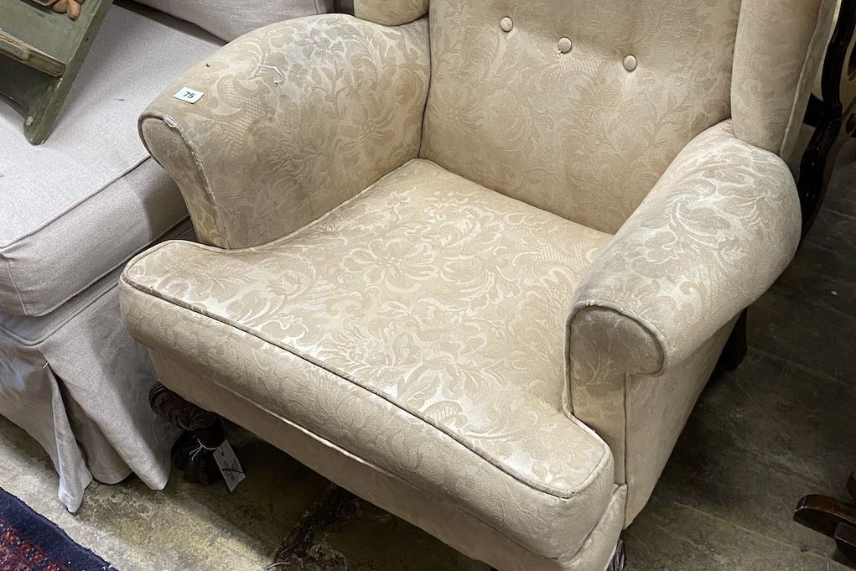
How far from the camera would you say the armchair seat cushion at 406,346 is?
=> ~1.469 meters
